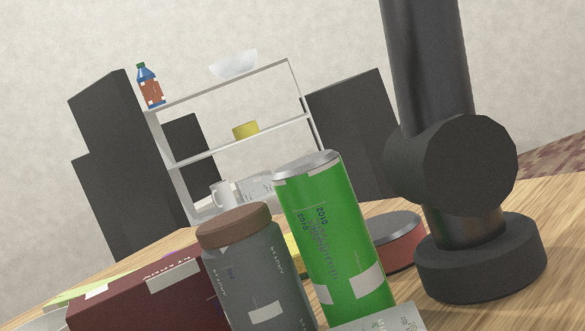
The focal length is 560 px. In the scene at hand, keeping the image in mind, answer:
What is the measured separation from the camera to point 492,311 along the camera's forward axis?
37.3 centimetres

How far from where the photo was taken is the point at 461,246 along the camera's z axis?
15.72 inches

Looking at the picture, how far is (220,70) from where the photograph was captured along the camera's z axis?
6.528ft

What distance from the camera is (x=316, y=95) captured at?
9.102 ft

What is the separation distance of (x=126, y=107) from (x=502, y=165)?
1543 mm

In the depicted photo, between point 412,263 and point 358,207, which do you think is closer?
point 358,207

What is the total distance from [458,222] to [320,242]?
0.324ft

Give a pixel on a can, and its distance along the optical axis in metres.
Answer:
[333, 237], 0.385 metres

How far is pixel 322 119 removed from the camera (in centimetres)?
280.5

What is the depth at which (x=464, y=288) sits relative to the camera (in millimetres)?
386

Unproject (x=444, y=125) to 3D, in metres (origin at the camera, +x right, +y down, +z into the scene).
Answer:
(0.101, -0.027, 0.371)

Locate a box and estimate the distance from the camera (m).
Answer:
(153, 307), 0.464 m

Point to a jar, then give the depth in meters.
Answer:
(255, 277), 0.403 meters

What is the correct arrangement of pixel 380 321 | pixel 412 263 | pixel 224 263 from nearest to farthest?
pixel 380 321
pixel 224 263
pixel 412 263

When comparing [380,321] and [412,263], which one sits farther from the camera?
[412,263]

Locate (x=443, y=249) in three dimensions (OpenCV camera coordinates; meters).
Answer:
(0.111, 0.062, 0.412)

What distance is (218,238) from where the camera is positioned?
402mm

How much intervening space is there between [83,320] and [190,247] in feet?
0.38

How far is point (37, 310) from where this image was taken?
0.90 meters

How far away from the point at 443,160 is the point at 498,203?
5.0cm
